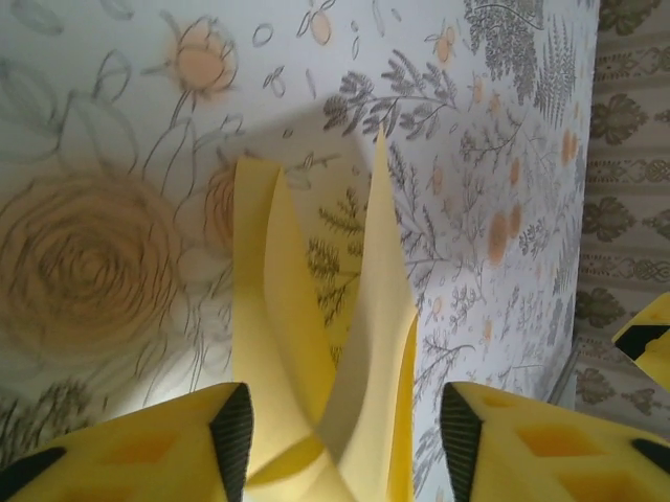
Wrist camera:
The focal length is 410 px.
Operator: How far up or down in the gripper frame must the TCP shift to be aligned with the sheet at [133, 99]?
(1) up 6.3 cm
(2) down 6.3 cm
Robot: 1
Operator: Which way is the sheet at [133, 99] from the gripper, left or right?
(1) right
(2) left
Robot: 2
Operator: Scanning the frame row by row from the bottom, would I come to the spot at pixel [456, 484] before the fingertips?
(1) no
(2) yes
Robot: 2
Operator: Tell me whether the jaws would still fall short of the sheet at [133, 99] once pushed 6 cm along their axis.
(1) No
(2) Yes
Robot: 1
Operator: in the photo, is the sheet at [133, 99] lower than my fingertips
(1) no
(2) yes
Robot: 1
